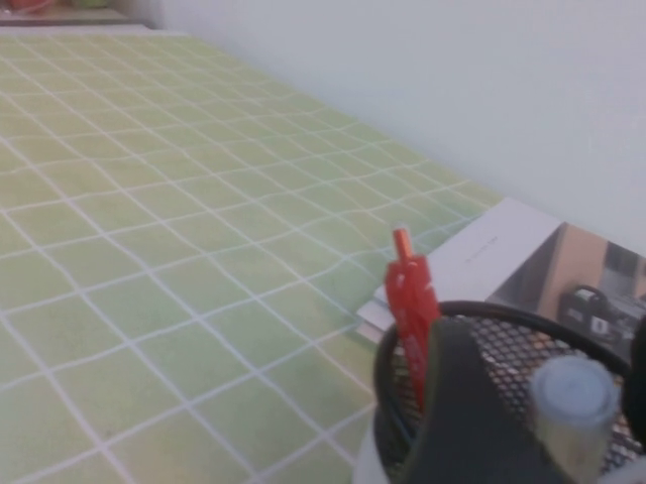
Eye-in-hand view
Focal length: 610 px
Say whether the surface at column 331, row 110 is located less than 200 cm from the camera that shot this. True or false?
True
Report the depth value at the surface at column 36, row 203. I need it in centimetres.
It's about 38.6 cm away.
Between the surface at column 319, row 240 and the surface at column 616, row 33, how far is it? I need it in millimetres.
284 mm or so.
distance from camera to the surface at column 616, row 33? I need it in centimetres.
Approximately 47.4 cm.
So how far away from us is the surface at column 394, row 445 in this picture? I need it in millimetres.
Approximately 154 mm.
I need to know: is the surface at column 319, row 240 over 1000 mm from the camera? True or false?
False
